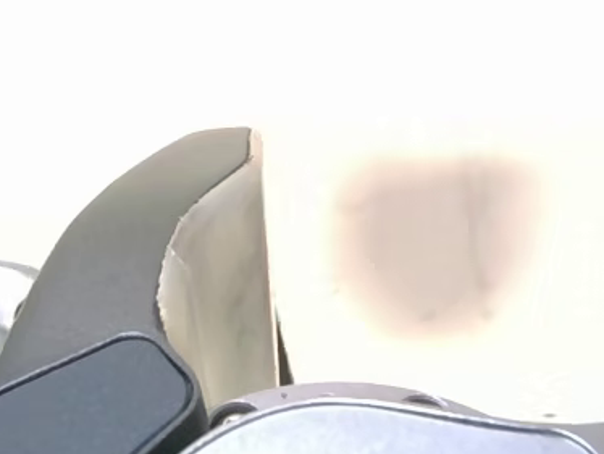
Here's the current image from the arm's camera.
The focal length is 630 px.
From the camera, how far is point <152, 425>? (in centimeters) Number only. 6.4
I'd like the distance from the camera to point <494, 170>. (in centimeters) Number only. 26.4
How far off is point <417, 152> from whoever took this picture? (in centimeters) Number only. 26.2
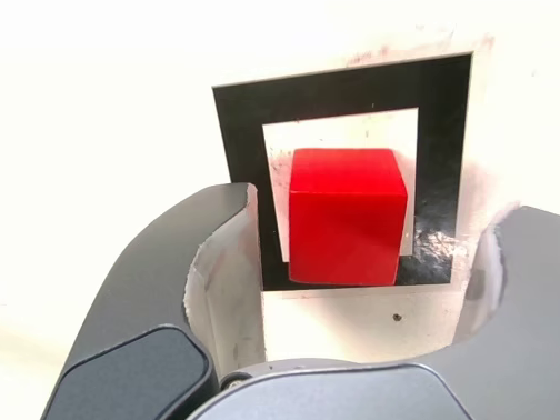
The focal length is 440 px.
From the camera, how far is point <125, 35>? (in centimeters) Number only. 16.7
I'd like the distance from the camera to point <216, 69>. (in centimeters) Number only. 17.1
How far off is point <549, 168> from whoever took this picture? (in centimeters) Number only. 18.2
